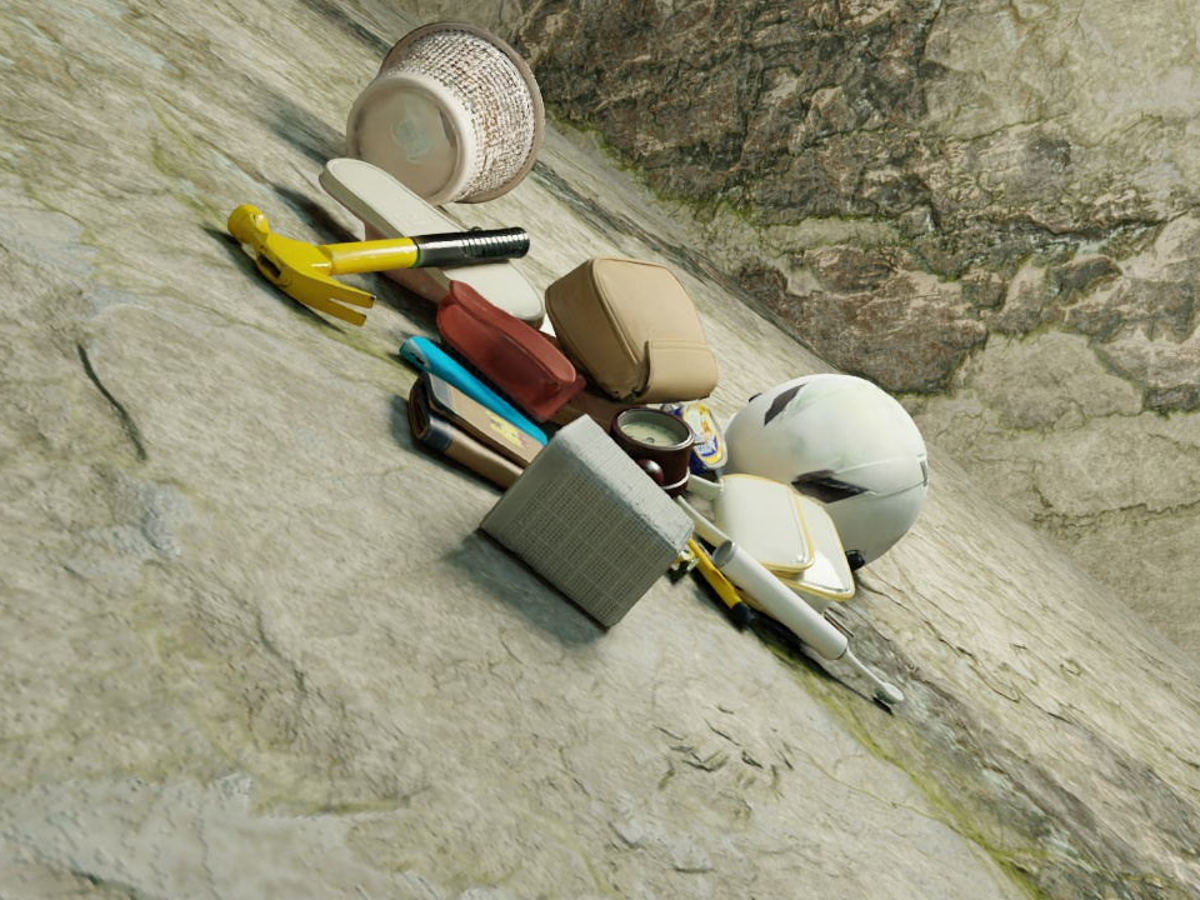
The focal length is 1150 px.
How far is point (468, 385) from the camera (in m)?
0.951
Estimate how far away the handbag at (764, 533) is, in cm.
104.6
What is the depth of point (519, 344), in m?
0.971
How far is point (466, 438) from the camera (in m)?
0.850
